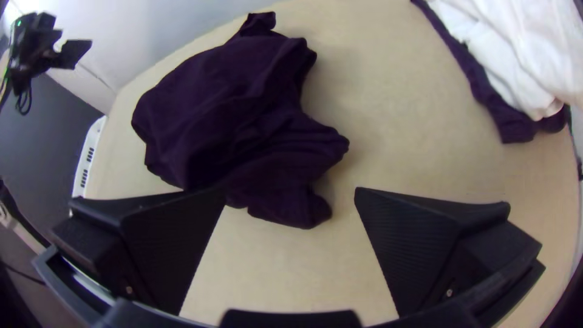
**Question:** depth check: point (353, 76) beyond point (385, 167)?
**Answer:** yep

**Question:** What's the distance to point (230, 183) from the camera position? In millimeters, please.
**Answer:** about 132 mm

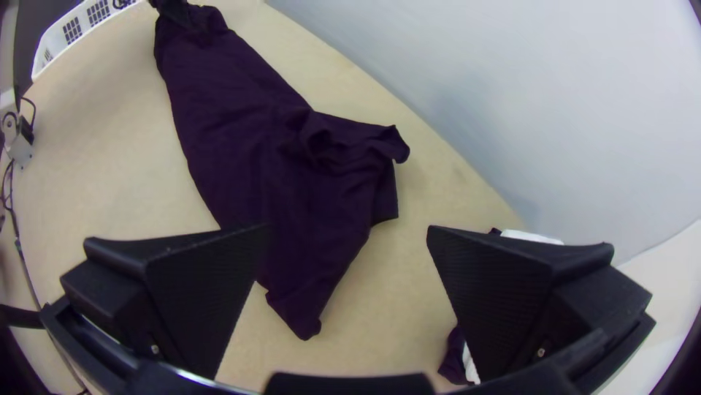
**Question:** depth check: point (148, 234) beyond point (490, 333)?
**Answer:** yep

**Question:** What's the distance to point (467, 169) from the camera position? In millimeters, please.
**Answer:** about 438 mm

